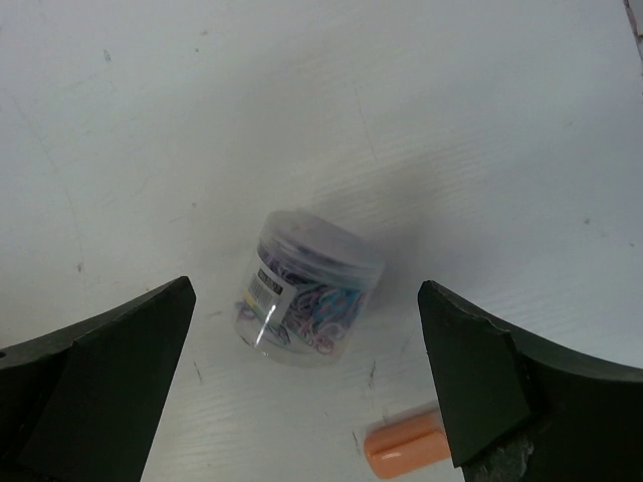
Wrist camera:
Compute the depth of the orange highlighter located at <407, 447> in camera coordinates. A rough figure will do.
~0.20 meters.
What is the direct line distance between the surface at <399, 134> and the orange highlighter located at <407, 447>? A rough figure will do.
~0.16 meters.
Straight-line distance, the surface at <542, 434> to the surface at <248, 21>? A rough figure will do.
~0.22 meters.
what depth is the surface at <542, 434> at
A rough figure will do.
~0.07 meters.
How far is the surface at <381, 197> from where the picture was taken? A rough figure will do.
~0.21 meters.
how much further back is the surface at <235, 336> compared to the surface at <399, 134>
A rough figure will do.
~0.03 meters.
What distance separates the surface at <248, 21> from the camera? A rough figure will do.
~0.21 meters.
